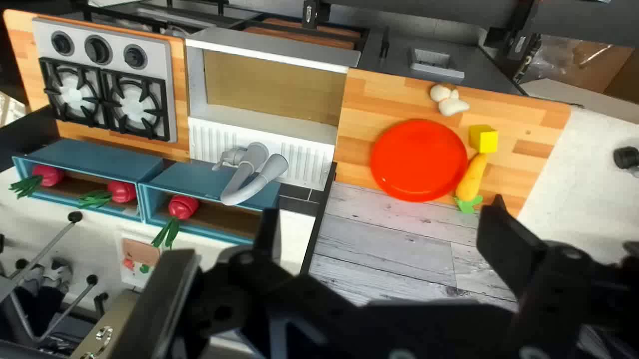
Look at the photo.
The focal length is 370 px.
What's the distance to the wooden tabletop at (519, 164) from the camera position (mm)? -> 701 mm.
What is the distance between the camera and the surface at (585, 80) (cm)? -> 107.9 cm.
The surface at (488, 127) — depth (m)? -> 0.676 m.
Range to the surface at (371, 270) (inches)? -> 24.2 in.
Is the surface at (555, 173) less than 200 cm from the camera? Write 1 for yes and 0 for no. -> 1
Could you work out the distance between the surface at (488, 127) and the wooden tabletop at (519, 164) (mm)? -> 101 mm.
